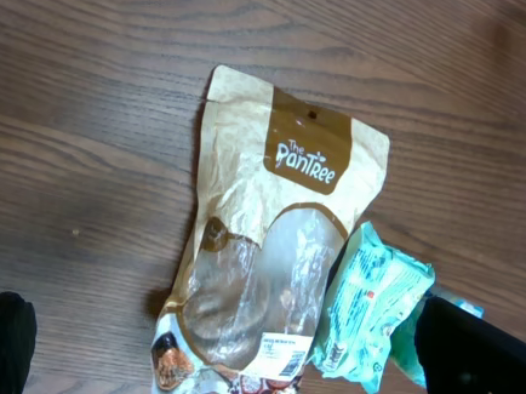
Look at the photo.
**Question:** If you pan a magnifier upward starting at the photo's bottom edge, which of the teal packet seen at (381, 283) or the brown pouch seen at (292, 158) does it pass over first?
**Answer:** The teal packet.

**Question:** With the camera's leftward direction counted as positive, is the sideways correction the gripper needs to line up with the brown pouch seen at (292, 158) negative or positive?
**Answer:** Negative.

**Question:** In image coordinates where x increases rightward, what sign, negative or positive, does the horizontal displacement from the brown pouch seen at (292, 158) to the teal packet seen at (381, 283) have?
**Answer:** Positive.

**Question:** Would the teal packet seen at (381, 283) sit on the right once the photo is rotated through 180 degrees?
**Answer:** No.

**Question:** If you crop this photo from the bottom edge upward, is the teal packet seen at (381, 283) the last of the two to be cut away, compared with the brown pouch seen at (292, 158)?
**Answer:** No.

